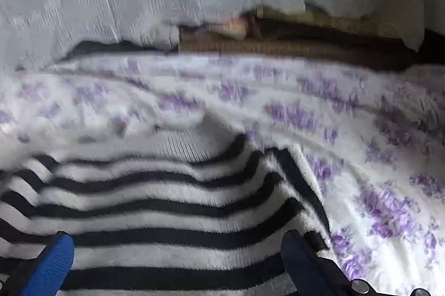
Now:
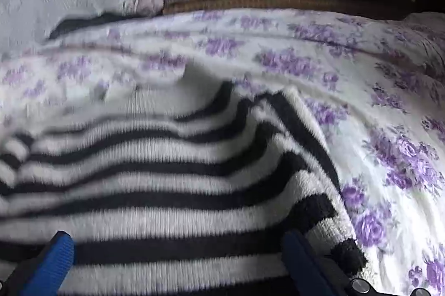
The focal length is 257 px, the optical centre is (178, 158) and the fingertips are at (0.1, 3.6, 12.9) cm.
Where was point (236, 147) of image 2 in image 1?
[244, 192]
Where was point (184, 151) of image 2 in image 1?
[199, 194]
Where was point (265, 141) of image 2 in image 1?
[272, 187]
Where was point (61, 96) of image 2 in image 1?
[78, 122]
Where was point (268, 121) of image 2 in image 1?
[275, 171]
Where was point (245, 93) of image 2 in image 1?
[257, 146]
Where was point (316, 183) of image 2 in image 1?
[313, 224]
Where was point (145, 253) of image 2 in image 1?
[166, 280]
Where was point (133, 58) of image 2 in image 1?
[150, 95]
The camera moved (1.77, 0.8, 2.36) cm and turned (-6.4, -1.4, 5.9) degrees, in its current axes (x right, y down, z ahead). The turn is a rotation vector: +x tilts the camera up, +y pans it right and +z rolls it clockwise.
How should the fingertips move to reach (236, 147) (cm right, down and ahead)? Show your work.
In image 1: (244, 192)
Lens distortion: too large to triangulate
Depth by eye ≈ 15.7 cm
Right of the camera = (x - centre x) × depth / focal length = (236 - 178) × 15.7 / 257 = 3.5 cm
Down from the camera = (y - centre y) × depth / focal length = (147 - 158) × 15.7 / 257 = -0.7 cm
From the fingertips = (right, down, depth) - fingertips = (3.5, -0.7, 15.7) - (0.1, 3.6, 12.9) = (3.4, -4.3, 2.8) cm
If I closed now, would that point be between the fingertips? no
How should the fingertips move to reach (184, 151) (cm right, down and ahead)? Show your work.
In image 1: (199, 194)
Lens distortion: small
Without the rotation = (199, 194) rotated by (6.4, 1.4, -5.9) degrees = (207, 163)
Parallax in x = 207 - 184 = 23 px
Pixels from centre = 207 - 178 = 29 px
Depth = (focal length × move right - pixels from centre × move ahead) / parallax = (257 × 1.77 - 29 × 2.36) / 23 = (454.89 - 68.44) / 23 = 386.45 / 23 = 16.8 cm
Right of the camera = (x - centre x) × depth / focal length = (184 - 178) × 16.8 / 257 = 0.4 cm
Down from the camera = (y - centre y) × depth / focal length = (151 - 158) × 16.8 / 257 = -0.5 cm
From the fingertips = (right, down, depth) - fingertips = (0.4, -0.5, 16.8) - (0.1, 3.6, 12.9) = (0.3, -4.1, 3.9) cm
If I closed now, would that point be between the fingertips? no
